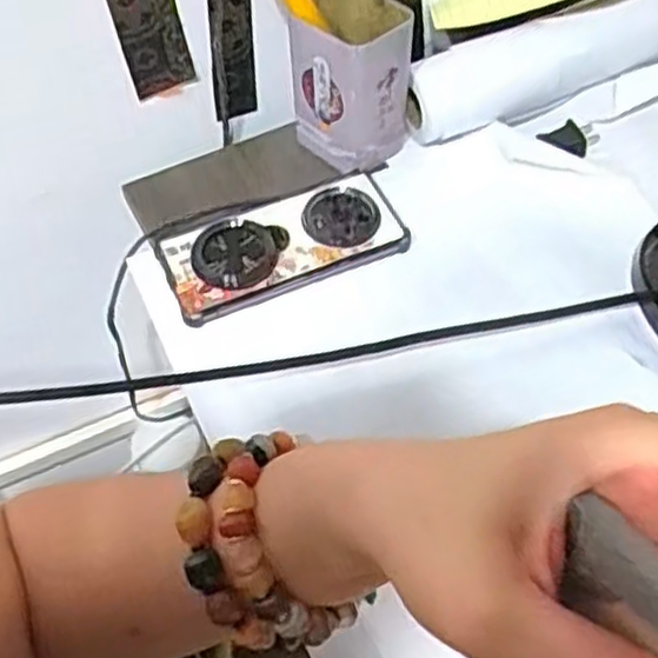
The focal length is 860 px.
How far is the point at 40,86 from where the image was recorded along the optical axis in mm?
595

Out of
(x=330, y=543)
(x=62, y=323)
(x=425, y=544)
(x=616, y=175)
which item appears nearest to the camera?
(x=425, y=544)

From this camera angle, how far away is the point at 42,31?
0.562 meters

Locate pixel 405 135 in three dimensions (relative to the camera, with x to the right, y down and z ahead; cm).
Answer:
(5.9, -14.9, 66.5)

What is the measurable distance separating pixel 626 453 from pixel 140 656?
0.754 feet

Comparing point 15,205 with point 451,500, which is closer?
point 451,500

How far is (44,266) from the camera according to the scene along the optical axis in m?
0.700

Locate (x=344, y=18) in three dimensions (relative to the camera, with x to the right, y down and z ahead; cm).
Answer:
(1.1, -22.6, 62.6)

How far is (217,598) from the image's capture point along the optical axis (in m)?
0.305

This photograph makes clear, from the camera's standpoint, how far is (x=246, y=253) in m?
0.587

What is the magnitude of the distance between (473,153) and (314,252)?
5.80 inches

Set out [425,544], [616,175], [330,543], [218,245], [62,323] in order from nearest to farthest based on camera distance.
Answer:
[425,544]
[330,543]
[218,245]
[616,175]
[62,323]

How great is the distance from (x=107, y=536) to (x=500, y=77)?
0.461 m

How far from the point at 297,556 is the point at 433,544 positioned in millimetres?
78

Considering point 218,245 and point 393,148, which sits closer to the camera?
point 218,245

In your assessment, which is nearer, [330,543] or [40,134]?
[330,543]

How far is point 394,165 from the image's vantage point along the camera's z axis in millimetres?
660

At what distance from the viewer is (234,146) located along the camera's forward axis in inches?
26.87

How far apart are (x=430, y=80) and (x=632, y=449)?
486 mm

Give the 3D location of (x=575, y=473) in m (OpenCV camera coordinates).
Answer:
(0.059, 0.035, 0.209)

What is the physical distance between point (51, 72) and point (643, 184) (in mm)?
436

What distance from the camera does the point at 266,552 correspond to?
29.4cm

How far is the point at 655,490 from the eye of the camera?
0.670 ft
